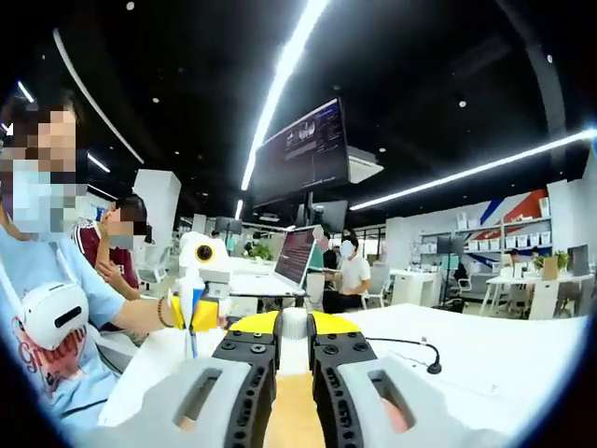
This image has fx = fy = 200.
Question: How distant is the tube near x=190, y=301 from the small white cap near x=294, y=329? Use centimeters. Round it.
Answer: around 9 cm

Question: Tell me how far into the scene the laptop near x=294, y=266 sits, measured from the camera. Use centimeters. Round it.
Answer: around 74 cm

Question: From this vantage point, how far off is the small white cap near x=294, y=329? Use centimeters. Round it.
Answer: around 10 cm

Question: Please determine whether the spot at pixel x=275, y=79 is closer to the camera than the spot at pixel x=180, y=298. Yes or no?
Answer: no

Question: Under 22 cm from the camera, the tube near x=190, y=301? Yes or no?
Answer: yes

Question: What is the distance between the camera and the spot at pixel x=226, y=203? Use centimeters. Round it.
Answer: around 548 cm

